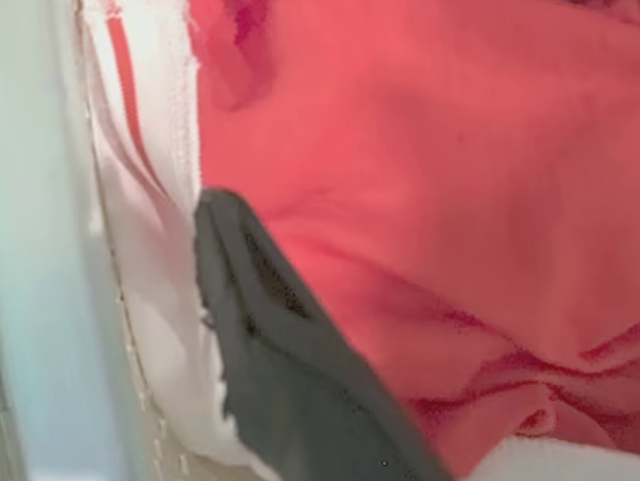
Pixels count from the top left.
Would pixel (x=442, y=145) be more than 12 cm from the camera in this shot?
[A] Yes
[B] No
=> [A]
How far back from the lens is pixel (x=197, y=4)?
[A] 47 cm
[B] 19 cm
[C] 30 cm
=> [B]
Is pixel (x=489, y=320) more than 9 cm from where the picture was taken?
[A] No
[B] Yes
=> [B]
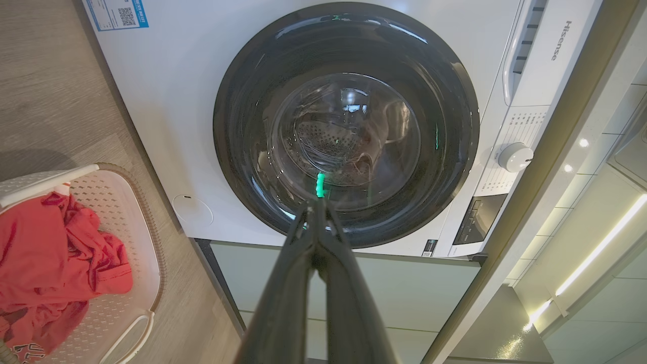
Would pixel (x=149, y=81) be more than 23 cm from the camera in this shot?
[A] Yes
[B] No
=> [A]
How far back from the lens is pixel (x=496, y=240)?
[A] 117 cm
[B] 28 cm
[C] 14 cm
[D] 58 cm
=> [D]
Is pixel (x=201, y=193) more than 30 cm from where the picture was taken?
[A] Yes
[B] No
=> [A]
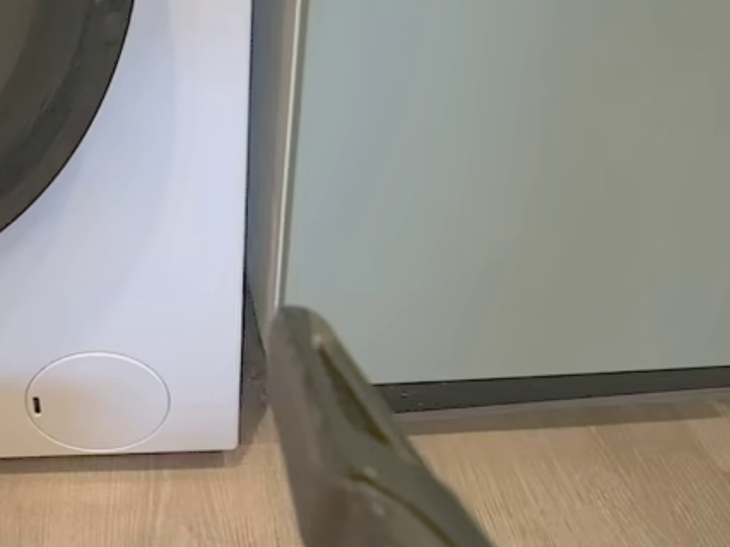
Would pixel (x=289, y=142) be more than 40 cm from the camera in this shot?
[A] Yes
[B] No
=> [A]
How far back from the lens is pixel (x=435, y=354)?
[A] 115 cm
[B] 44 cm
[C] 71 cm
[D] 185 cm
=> [C]
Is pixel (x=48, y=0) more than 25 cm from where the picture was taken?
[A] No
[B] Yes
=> [B]
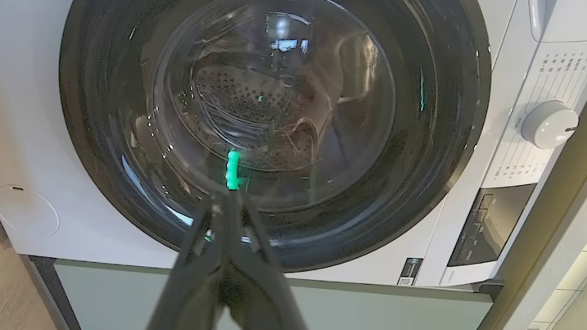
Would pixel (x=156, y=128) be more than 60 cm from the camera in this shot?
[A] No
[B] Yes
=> [A]
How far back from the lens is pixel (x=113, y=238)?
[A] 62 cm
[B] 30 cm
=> [A]
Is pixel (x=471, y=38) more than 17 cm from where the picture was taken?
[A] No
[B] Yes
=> [B]
